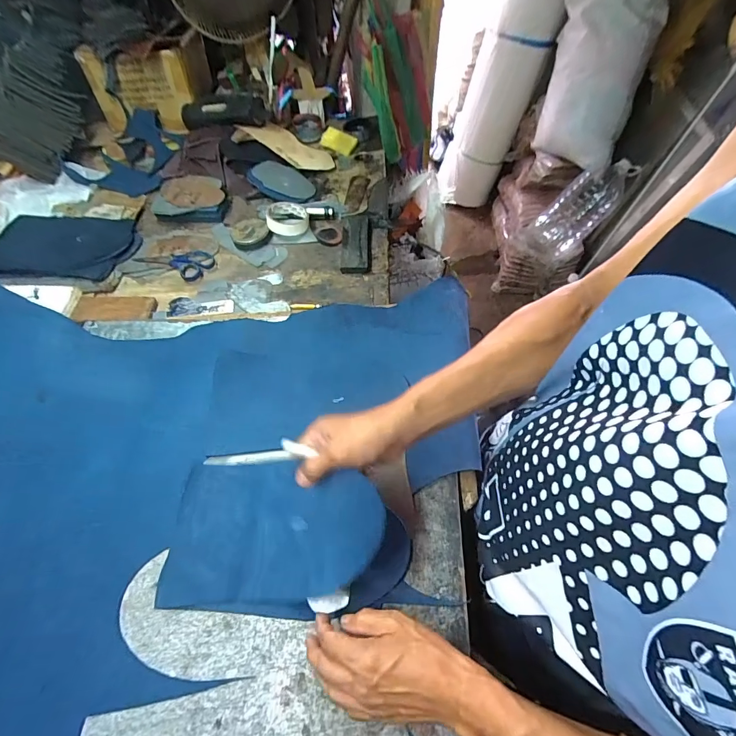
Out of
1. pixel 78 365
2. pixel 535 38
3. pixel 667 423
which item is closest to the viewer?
pixel 667 423

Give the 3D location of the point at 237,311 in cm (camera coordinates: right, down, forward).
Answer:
(-23.3, -10.2, 70.2)

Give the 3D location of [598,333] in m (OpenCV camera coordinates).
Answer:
(0.174, -0.026, 0.297)

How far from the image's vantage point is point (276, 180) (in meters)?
0.910

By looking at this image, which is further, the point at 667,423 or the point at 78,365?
the point at 78,365

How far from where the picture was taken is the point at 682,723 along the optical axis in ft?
0.655

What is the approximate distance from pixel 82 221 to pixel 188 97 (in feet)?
1.462

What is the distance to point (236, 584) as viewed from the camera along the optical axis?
1.435ft

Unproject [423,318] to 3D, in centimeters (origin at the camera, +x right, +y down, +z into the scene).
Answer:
(8.6, -7.6, 60.5)

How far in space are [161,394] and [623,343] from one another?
57.5 centimetres

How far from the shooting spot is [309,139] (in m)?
1.021

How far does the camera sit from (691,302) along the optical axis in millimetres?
216

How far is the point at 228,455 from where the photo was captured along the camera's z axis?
1.734ft

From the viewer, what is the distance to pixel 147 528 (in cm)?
48.9

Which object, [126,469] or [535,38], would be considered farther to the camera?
[535,38]

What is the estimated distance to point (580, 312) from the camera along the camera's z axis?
1.228 ft

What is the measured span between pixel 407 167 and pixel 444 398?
0.905 metres

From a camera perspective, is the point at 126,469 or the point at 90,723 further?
the point at 126,469

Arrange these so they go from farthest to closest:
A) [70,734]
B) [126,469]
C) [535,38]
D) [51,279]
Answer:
[535,38] > [51,279] > [126,469] > [70,734]

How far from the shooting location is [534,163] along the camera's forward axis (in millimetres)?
1730

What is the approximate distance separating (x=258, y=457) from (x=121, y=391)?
9.62 inches

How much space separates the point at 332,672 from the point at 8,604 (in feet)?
1.291

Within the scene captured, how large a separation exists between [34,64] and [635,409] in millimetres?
1306
